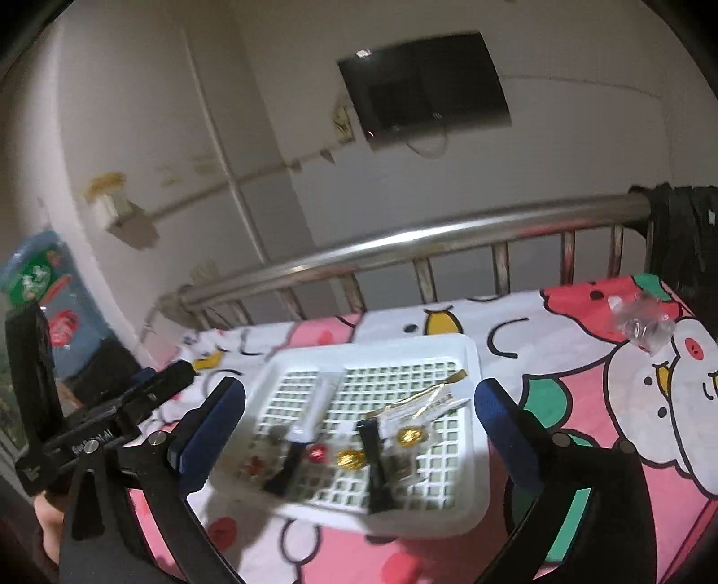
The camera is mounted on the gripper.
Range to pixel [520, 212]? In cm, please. 37.8 centimetres, roughly.
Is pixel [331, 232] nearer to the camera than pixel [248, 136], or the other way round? Going with pixel [248, 136].
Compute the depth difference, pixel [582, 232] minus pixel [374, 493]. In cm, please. Close to 89.5 centimetres.
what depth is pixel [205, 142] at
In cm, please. Approximately 82.3 centimetres.
